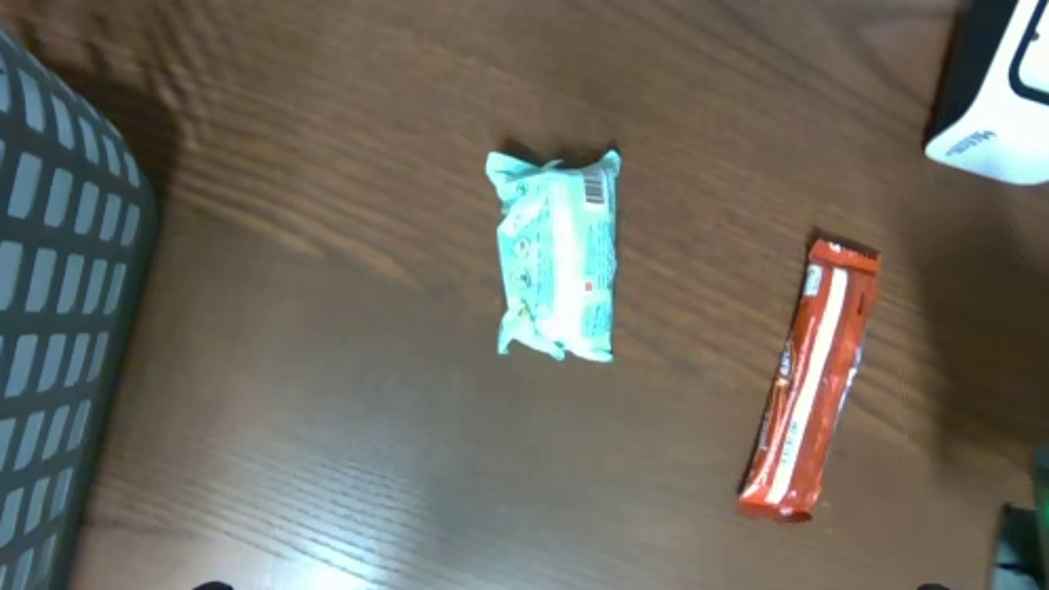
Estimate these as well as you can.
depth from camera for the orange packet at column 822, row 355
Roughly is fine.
about 44 centimeters

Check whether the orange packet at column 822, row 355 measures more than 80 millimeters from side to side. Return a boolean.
false

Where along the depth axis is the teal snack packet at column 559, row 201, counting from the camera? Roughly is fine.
about 38 centimeters

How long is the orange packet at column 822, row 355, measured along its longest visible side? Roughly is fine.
about 18 centimeters

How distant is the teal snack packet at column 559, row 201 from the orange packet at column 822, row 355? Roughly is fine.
about 20 centimeters

